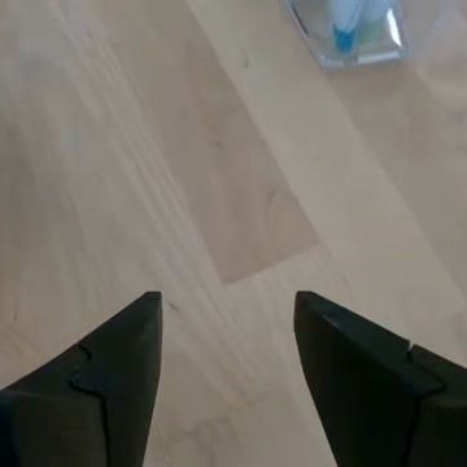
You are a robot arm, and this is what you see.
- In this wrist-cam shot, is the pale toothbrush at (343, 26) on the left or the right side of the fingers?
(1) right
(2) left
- 1
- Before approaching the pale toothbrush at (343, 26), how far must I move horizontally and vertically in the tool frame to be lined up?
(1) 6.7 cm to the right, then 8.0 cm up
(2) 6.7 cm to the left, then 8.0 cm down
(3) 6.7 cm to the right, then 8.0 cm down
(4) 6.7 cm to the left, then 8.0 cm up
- 1
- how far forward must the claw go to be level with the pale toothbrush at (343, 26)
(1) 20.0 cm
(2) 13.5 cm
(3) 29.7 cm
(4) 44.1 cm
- 2
